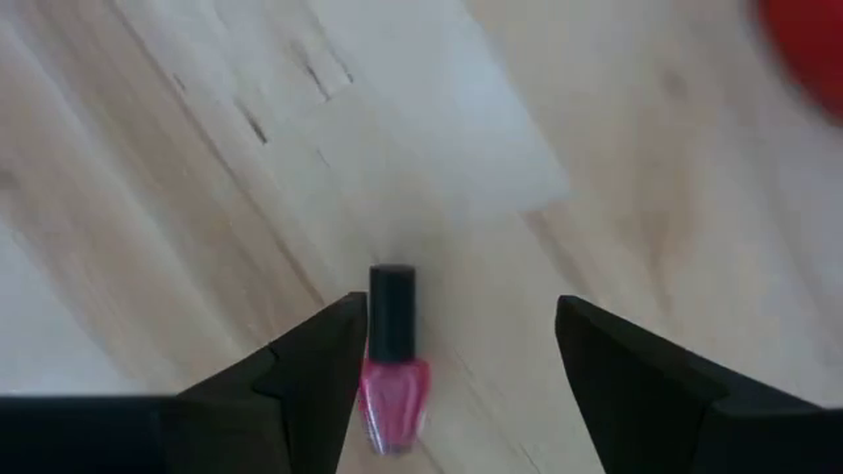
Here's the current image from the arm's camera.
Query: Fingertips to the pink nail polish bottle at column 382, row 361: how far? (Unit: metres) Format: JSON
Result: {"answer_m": 0.042}
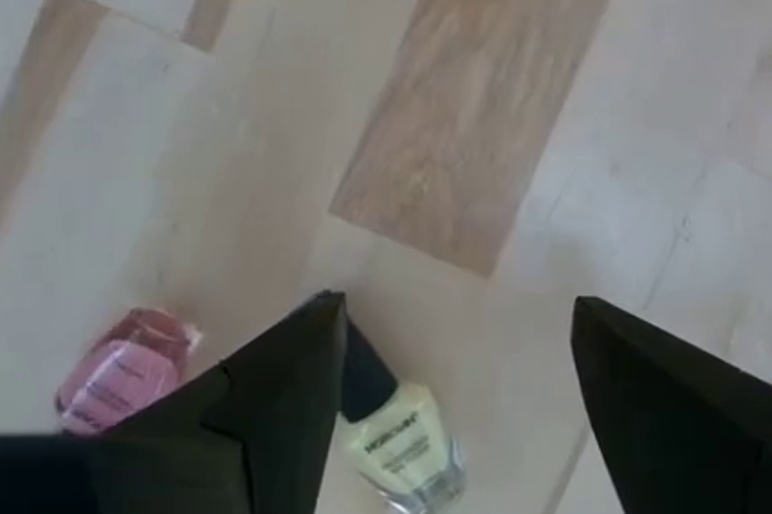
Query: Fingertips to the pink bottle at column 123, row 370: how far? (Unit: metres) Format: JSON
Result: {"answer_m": 0.083}
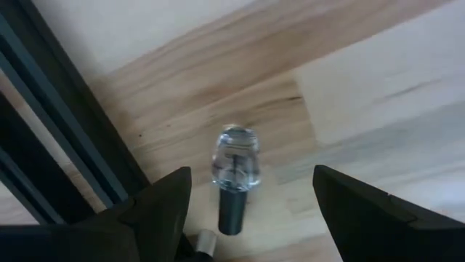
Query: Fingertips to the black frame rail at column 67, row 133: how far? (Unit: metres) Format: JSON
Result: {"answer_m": 0.115}
